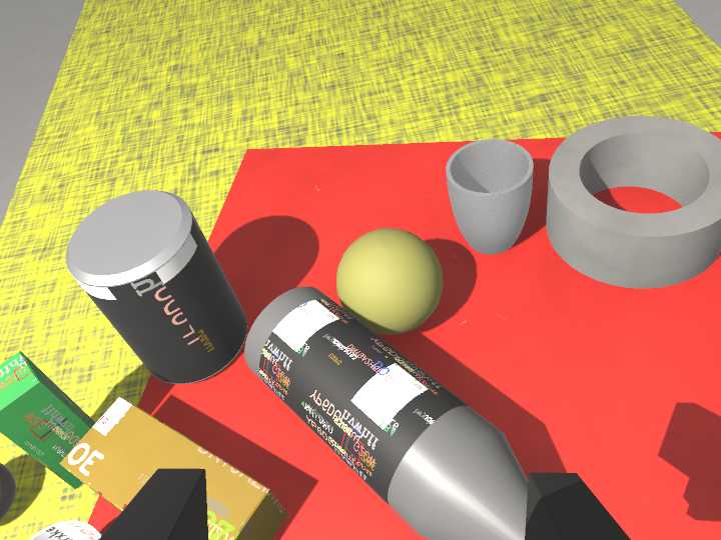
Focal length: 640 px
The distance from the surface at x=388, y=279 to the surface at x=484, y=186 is 13cm.
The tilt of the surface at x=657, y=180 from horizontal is 90 deg.
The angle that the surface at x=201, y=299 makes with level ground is 90 deg.
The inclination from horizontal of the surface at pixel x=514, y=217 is 85 deg.
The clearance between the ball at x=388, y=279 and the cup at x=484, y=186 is 3cm.
